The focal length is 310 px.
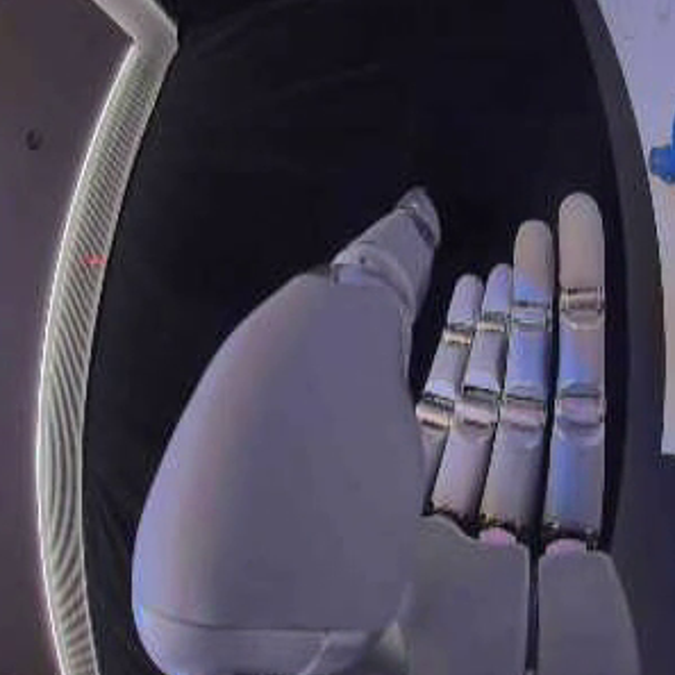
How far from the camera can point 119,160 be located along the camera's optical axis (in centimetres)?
110.3

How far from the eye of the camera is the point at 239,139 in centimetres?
75.8

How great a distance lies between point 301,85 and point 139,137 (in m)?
0.975

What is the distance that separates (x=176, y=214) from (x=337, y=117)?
0.555 meters

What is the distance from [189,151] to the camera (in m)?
0.882

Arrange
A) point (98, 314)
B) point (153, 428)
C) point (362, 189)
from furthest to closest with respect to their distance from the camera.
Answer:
point (98, 314) > point (153, 428) > point (362, 189)

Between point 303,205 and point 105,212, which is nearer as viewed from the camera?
point 303,205

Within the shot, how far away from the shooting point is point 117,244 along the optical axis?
42.05 inches

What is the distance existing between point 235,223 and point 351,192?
11.91 inches

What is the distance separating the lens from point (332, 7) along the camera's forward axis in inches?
27.45

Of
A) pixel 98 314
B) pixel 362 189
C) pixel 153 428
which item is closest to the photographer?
pixel 362 189

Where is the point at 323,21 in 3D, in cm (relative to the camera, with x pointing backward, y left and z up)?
(-70.1, 5.6, 71.8)

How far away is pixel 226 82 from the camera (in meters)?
0.867

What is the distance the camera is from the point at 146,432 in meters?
0.776

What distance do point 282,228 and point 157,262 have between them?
1.629 feet

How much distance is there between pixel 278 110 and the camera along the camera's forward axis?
0.706m

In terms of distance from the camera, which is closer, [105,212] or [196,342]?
[196,342]

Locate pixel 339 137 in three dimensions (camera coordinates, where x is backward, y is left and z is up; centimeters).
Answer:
(-59.0, 0.0, 33.2)

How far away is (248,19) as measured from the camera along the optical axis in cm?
91.0

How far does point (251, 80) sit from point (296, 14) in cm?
23.5

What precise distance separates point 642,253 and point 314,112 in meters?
0.664

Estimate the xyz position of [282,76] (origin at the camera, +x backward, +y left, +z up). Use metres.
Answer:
(-0.729, 0.162, 0.574)

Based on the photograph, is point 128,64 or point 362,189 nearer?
point 362,189
